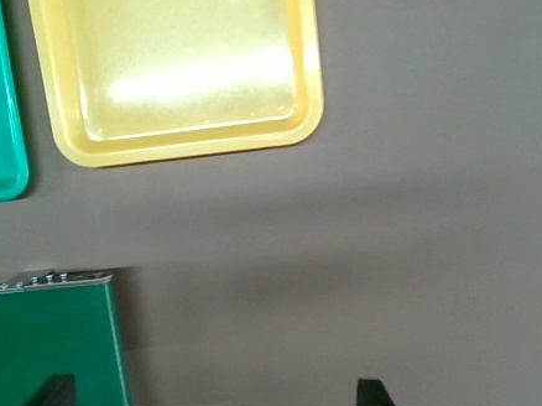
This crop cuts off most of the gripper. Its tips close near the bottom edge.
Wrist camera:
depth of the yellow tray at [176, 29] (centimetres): 47.3
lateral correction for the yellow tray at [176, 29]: left
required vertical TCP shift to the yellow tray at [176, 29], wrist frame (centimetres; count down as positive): -20.7
